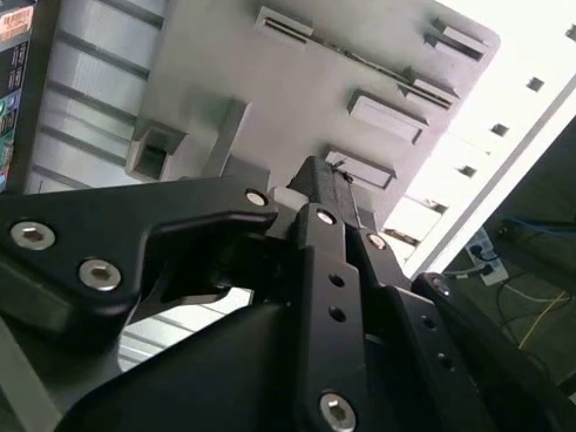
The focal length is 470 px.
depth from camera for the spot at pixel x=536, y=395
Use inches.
3.6
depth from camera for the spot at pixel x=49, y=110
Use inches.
14.0
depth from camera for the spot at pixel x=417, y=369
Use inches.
3.2
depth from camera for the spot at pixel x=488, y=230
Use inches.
52.1
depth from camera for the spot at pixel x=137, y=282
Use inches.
2.9
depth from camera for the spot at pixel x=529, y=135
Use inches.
13.8
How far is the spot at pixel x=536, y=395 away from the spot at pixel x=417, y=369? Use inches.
1.2
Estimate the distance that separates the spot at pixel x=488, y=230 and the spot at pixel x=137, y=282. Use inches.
54.5
